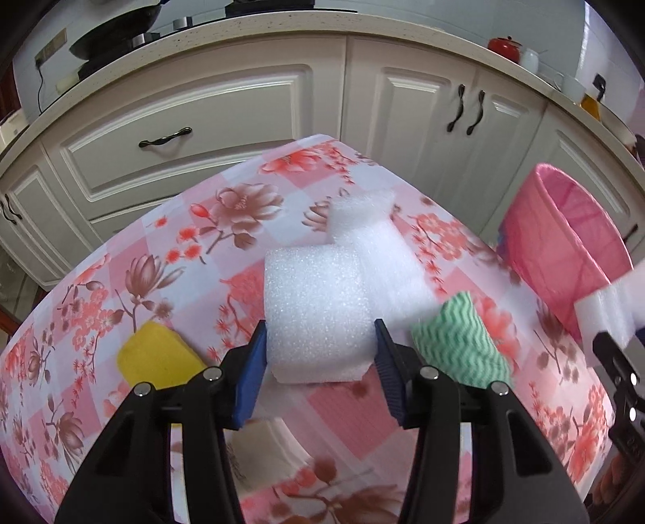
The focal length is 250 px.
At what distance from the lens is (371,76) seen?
1.190 ft

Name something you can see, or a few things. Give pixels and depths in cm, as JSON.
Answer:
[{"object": "floral worktop", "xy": [120, 265], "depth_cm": 19.8}]

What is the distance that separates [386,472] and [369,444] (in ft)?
0.081

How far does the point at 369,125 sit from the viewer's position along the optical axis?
0.457m

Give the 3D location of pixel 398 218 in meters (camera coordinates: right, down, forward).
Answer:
(0.078, -0.047, 0.237)

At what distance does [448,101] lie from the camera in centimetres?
40.7

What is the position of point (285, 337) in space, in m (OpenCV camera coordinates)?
(-0.016, 0.032, 0.106)

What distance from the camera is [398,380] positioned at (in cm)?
7.4

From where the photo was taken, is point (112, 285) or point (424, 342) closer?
point (424, 342)

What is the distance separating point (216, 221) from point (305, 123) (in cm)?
32.5

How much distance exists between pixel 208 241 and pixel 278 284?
0.437ft

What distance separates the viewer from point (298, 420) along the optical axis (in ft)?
0.445

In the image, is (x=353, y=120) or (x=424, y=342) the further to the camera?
(x=353, y=120)

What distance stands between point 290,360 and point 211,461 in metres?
0.066

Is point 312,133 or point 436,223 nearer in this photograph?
point 436,223

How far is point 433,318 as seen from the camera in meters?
0.142

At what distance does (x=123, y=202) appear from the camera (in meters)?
0.478

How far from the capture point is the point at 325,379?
13.1 centimetres
